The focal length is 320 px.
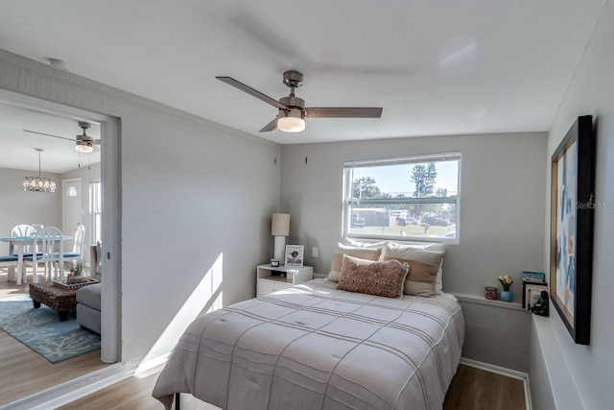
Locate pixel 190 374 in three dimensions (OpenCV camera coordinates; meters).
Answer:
(-0.73, 1.06, 2.02)

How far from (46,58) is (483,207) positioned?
3727 millimetres

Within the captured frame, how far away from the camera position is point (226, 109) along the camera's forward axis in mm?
2949

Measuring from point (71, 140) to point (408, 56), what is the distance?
509cm

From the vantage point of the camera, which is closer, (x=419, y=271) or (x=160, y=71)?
(x=160, y=71)

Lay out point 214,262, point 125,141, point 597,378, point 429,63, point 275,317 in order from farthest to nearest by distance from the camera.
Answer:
point 214,262 > point 125,141 > point 275,317 > point 429,63 > point 597,378

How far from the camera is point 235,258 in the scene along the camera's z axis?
12.4 feet

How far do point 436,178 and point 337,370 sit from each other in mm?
2585

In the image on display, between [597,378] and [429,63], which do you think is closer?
[597,378]

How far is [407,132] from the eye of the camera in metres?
3.42

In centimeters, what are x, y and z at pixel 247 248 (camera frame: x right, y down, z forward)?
(-73, 53, 395)

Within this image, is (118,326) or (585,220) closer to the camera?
(585,220)

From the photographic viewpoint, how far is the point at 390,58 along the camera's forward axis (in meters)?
1.83

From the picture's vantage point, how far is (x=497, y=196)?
10.4 ft

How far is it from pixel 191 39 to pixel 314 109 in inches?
32.9

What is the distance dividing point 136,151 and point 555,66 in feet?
9.84

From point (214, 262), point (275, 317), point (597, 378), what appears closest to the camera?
point (597, 378)

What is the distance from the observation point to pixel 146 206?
2791mm

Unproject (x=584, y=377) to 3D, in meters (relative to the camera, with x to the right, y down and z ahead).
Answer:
(1.12, 0.70, 1.30)

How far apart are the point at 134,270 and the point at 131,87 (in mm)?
1471

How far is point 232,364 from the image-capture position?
186 centimetres

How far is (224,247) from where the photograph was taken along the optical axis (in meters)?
3.63

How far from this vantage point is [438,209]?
3.50m
